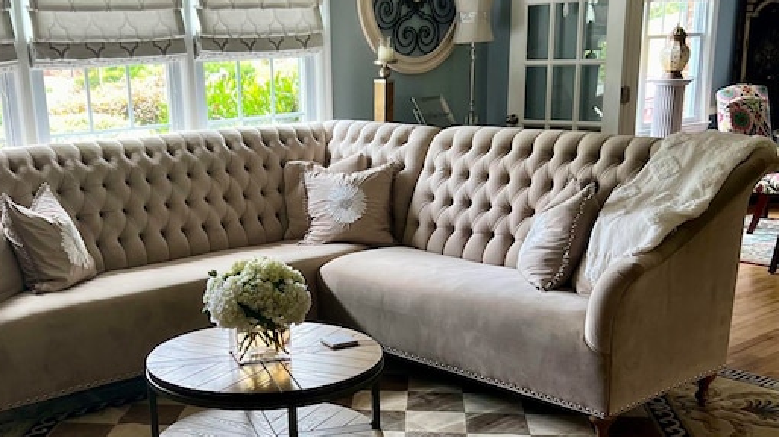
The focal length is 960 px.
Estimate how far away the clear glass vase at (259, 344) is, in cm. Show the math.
Opposite edges: (228, 347), (289, 347)
True size ≈ 19.5 cm
Apparent size = 289 - 228 = 61 px
Distance from the camera = focal length * true size / apparent size = 960 * 19.5 / 61 = 306.9 cm
